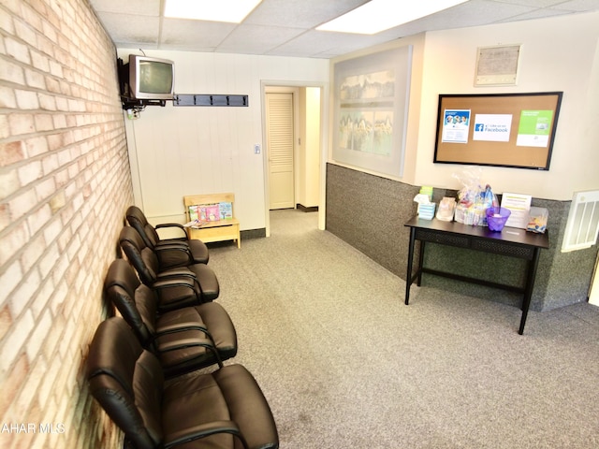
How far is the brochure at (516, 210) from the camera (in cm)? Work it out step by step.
Edge pixels: (516, 193), (516, 228)
Real size: about 28.6 cm
Size in the image = 228 - 193 = 35 px
Focal length: about 350 px
Depth = focal length * real size / size in the image = 350 * 28.6 / 35 = 286.0 cm
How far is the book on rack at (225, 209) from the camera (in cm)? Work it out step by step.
Edge pixels: (225, 201), (225, 219)
Real size: about 24.2 cm
Size in the image = 219 - 201 = 18 px
Depth = focal length * real size / size in the image = 350 * 24.2 / 18 = 470.6 cm
